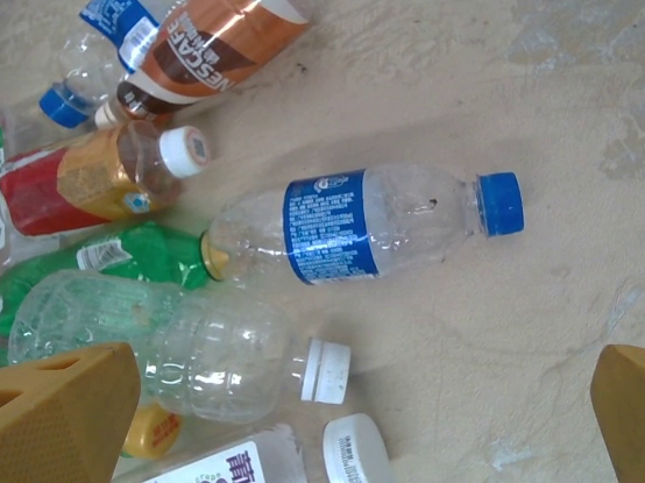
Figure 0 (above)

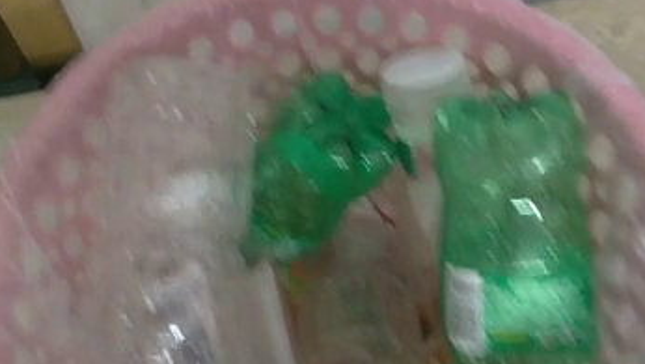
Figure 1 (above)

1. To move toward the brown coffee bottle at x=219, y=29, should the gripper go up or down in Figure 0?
Up
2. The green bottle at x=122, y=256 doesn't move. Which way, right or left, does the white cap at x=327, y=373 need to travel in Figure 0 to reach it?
Left
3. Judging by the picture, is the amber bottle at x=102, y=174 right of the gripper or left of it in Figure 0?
Left
